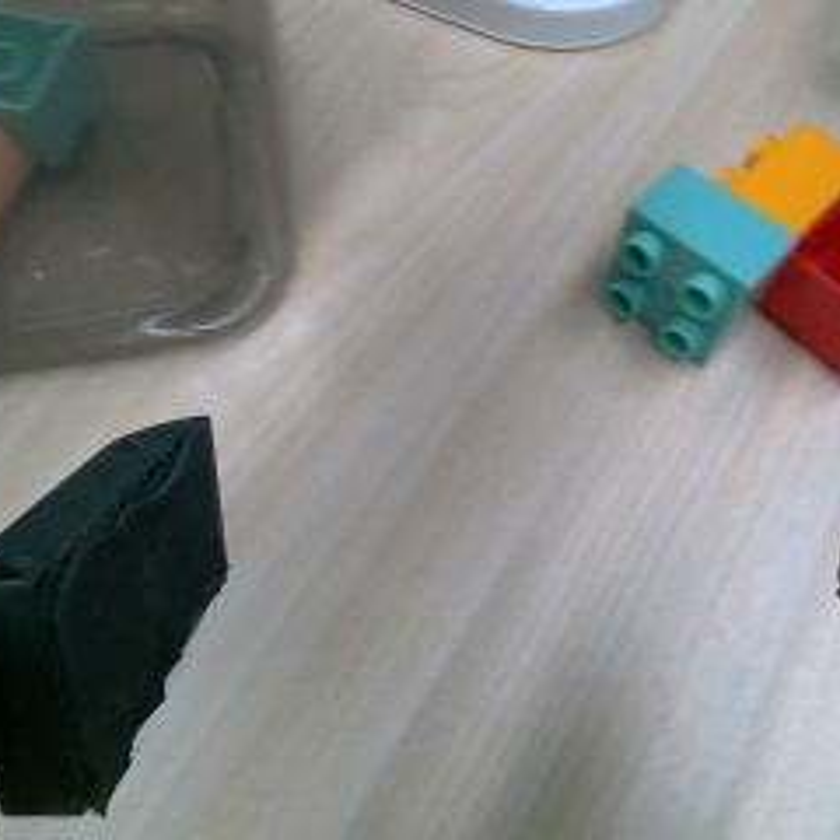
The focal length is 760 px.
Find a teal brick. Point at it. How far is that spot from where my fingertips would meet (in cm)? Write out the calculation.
Where the fingertips would meet: at (529, 470), depth ≈ 11.4 cm
Teal brick: at (698, 253), depth ≈ 15.8 cm
Ahead = object depth − fingertip depth = 15.8 − 11.4 = 4.4 cm
Right of the fingertips ≈ 3.9 cm
Down from the fingertips ≈ -4.2 cm
Distance = √(ahead² + right² + down²) = √(4.4² + 3.9² + (-4.2)²) = 7.2 cm
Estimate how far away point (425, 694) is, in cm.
14.5
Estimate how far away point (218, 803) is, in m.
0.135
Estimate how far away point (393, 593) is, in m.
0.154
